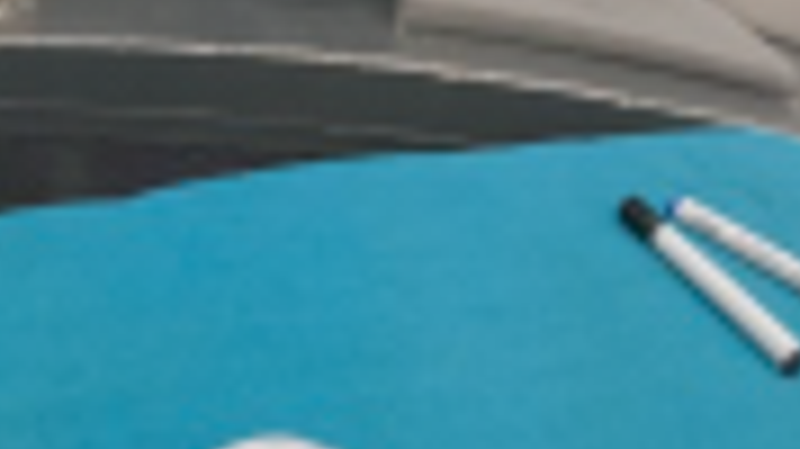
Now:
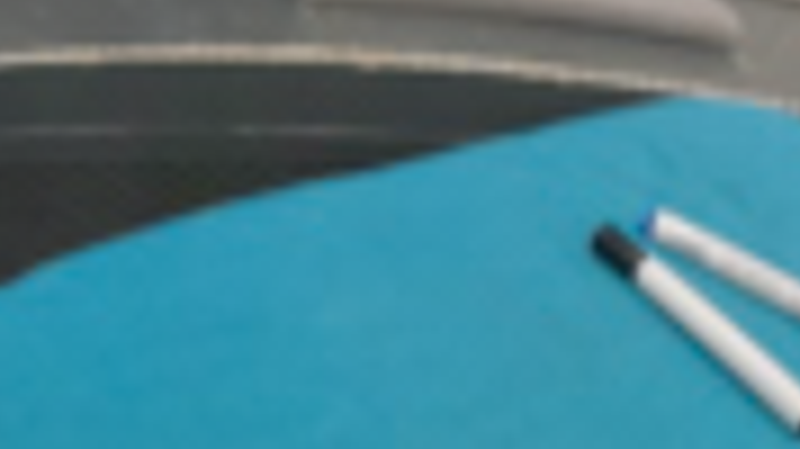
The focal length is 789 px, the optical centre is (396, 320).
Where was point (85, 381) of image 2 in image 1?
[181, 261]
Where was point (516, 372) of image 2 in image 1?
[539, 294]
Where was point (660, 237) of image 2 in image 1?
[682, 216]
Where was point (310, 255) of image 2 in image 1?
[378, 200]
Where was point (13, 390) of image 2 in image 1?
[120, 262]
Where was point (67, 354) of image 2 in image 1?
[168, 243]
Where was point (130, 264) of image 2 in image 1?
[227, 192]
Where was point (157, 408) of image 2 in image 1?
[237, 283]
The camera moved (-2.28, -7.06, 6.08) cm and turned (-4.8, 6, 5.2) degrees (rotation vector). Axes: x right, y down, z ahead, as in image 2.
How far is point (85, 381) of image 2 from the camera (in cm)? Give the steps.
Match in image 1: (181, 261)
Lens distortion: too large to triangulate
Depth by eye ≈ 28.8 cm
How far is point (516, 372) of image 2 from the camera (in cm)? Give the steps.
Match in image 1: (539, 294)
Lens distortion: small
Corrected for the turn = (539, 294) rotated by (4.8, -6, -5.2) degrees = (450, 219)
Parallax in y = 219 − 372 = -153 px
Pixels from centre = 219 − 320 = -101 px
Depth = (focal length × move down − pixels from centre × move ahead) / parallax = (789 × (-7.06) − (-101) × 6.08) / (-153) = (-5570.34 − (-614.08)) / (-153) = -4956.26 / (-153) = 32.4 cm
